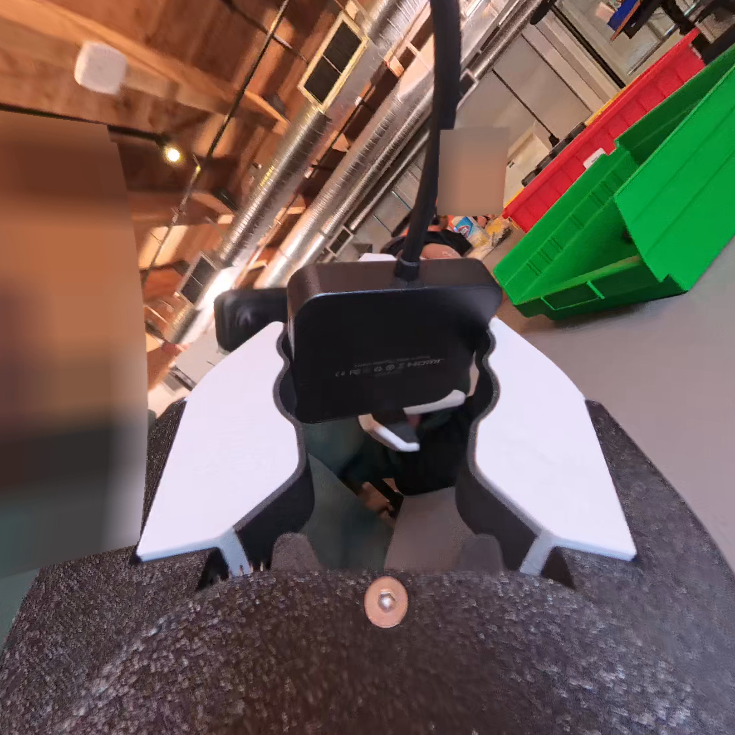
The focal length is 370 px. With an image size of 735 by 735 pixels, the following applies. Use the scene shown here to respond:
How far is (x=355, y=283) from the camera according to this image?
0.093 m

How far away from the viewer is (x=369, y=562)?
34.2 cm

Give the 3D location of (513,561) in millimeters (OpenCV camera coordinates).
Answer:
(28, 36, 70)

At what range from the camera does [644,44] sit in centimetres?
389.3

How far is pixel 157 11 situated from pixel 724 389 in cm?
371.6

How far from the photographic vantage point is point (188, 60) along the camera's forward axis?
289.8 centimetres

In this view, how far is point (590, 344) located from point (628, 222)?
0.391 ft

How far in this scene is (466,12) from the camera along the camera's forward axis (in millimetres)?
4280

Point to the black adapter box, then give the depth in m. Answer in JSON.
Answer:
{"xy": [385, 344], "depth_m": 0.107}

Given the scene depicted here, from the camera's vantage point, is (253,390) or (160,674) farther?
(253,390)

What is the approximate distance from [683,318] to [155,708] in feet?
1.139

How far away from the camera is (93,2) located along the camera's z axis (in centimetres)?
218.0

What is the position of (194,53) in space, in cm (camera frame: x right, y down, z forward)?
(-139.5, -254.4, 288.9)

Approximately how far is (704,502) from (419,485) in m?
0.259

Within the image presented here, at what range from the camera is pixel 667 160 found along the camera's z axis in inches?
10.35

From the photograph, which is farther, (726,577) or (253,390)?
(253,390)

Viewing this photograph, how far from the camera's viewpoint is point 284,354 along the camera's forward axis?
0.110 m

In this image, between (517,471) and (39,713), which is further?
(517,471)
